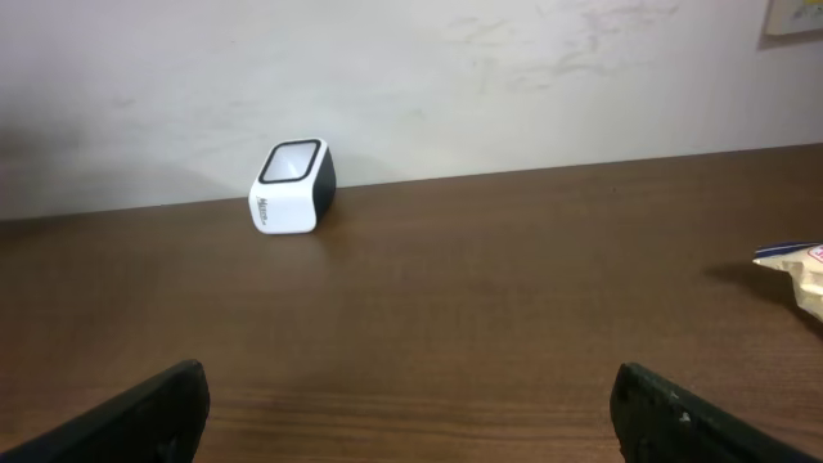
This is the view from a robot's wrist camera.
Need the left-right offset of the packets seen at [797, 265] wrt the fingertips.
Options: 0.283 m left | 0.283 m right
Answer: 0.283 m right
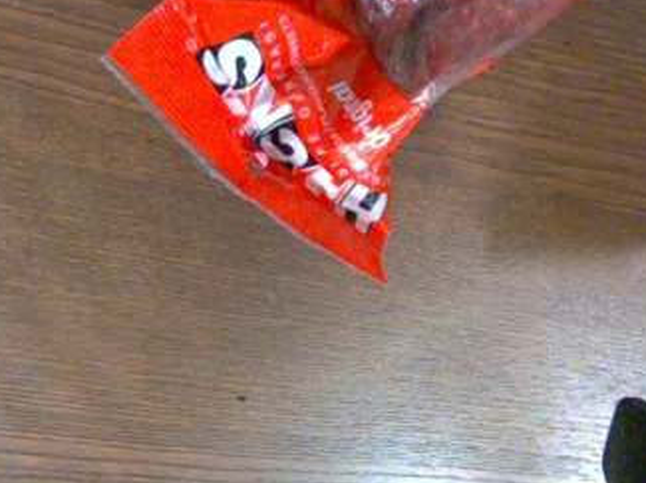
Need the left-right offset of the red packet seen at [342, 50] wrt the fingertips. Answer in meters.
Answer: 0.016 m right
